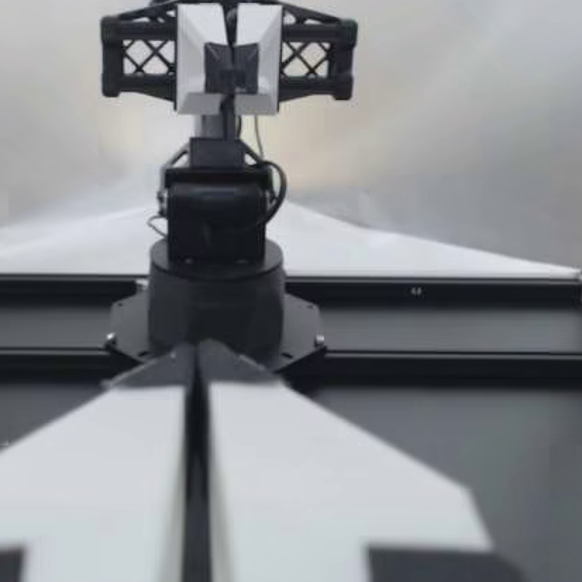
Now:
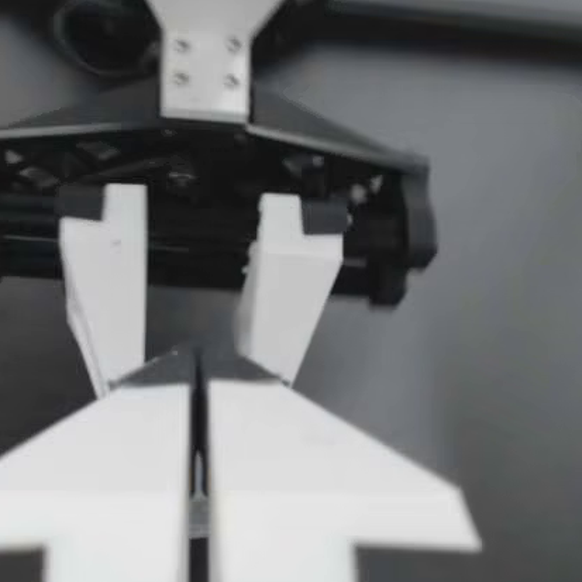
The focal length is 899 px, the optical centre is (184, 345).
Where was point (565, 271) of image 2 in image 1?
[521, 483]
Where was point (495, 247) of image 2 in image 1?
[469, 473]
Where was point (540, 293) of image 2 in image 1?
[503, 499]
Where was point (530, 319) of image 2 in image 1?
[498, 516]
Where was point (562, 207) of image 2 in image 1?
[516, 442]
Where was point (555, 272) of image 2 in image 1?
[514, 485]
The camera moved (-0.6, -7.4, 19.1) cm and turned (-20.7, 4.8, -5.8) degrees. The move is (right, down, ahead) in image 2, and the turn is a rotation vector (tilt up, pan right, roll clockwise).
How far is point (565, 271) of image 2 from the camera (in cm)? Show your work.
In image 1: (521, 483)
Lens distortion: small
Without the rotation = (521, 483) rotated by (20.7, -4.8, 5.8) degrees = (439, 185)
Shift in x = 439 - 565 = -126 px
Pixels from centre = 439 - 184 = 255 px
Depth = (focal length * move right - pixels from centre * move ahead) / shift = (899 * (-0.6) - 255 * 19.1) / (-126) = (-539.4 - 4870.5) / (-126) = -5409.9 / (-126) = 42.9 cm
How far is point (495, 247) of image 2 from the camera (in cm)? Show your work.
In image 1: (469, 473)
Lens distortion: small
Without the rotation = (469, 473) rotated by (20.7, -4.8, 5.8) degrees = (392, 170)
Shift in x = 392 - 495 = -103 px
Pixels from centre = 392 - 184 = 208 px
Depth = (focal length * move right - pixels from centre * move ahead) / shift = (899 * (-0.6) - 208 * 19.1) / (-103) = (-539.4 - 3972.8) / (-103) = -4512.2 / (-103) = 43.8 cm
